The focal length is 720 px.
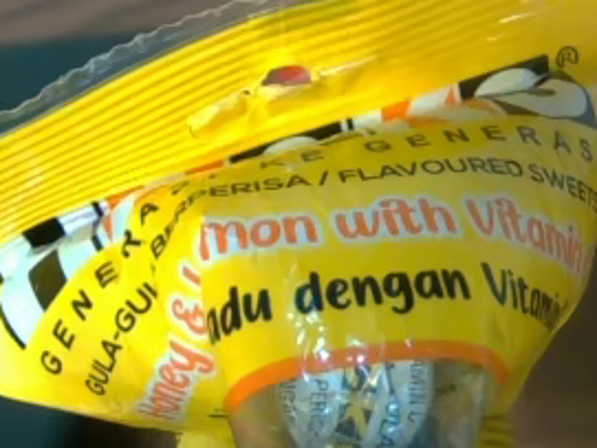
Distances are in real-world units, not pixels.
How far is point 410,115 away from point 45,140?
0.050 metres

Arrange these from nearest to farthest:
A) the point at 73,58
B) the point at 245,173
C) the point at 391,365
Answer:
the point at 391,365, the point at 245,173, the point at 73,58

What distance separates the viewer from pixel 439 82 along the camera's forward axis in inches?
3.82

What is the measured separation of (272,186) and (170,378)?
29mm

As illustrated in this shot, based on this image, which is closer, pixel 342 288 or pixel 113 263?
pixel 342 288

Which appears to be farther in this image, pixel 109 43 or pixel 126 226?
pixel 109 43

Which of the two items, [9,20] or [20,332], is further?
[9,20]

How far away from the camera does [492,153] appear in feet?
0.291

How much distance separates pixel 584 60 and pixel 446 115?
0.023 m

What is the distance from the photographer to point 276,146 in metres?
0.096

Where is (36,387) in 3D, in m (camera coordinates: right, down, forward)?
(-0.037, 0.023, 0.103)

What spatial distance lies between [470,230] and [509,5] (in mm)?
36

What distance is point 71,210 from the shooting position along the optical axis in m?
0.102

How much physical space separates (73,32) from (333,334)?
369 mm

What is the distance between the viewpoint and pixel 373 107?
0.318 feet

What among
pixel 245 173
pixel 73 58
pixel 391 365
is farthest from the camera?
pixel 73 58

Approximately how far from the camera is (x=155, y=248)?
0.095m

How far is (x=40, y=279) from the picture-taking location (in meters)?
0.102

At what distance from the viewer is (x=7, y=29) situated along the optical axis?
0.410 metres

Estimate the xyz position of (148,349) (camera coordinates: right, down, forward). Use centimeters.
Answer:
(-2.0, 1.7, 9.6)

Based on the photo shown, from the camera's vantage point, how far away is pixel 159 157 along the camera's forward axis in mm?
99

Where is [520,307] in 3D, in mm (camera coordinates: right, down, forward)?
(25, 9, 78)

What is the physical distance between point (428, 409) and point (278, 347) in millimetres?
17
